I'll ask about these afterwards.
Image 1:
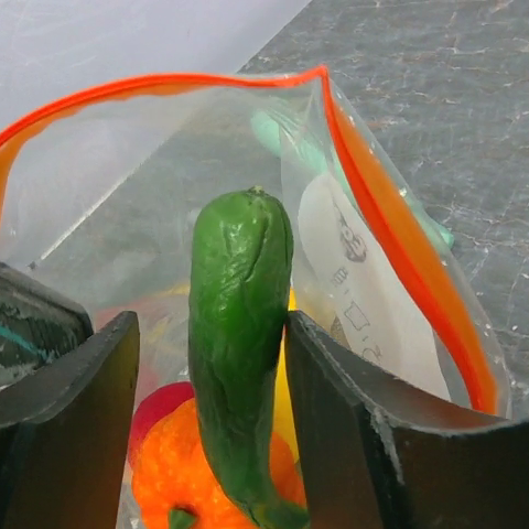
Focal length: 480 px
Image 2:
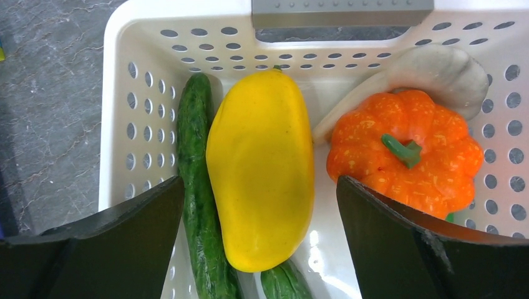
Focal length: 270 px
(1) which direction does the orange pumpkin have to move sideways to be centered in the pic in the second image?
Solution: Left
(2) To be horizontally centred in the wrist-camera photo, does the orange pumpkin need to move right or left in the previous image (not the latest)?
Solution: Right
